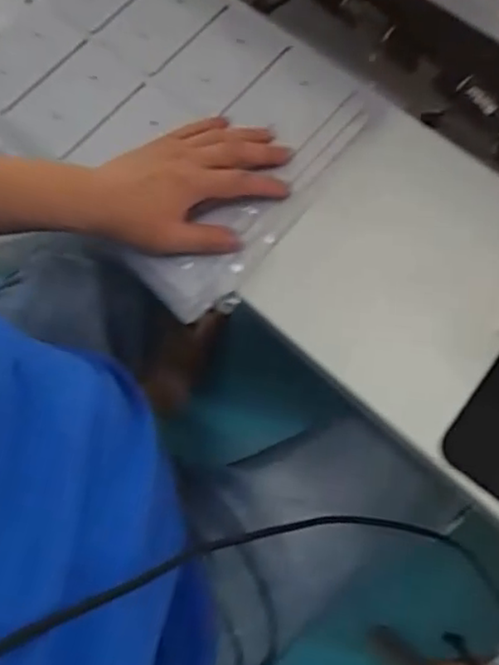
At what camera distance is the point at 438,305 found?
54.7 cm

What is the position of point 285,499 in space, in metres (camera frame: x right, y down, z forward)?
(0.032, 0.144, 0.593)

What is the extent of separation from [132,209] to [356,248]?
194mm

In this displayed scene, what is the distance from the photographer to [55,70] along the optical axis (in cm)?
63.6

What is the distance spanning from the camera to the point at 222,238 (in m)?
0.550

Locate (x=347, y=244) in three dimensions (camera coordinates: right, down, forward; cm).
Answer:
(8.6, -7.7, 56.8)

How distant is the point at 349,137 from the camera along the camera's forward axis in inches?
23.49

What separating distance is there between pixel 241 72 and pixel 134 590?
46.9cm

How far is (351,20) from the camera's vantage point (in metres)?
0.635

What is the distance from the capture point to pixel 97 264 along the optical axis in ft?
2.232

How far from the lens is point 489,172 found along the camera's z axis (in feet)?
1.879

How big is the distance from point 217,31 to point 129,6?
94 mm

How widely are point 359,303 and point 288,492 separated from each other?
0.177 m

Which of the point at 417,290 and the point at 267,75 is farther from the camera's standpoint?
the point at 267,75

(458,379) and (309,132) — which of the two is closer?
(458,379)

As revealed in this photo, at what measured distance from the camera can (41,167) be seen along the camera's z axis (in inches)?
21.31

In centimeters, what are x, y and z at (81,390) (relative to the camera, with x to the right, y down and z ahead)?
(-11.1, 3.7, 44.7)

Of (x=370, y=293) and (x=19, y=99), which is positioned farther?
(x=19, y=99)

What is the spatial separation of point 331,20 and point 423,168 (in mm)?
196

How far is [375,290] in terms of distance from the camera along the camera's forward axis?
0.559 meters

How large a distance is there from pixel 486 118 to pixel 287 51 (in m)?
0.202
